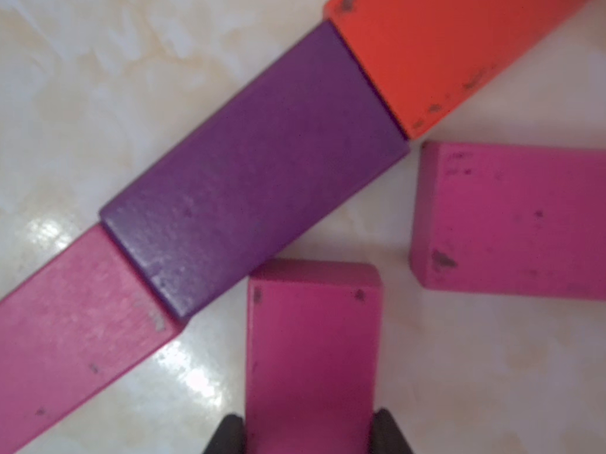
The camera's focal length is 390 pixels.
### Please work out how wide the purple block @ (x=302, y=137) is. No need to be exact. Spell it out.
three centimetres

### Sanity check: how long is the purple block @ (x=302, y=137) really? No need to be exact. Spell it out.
six centimetres

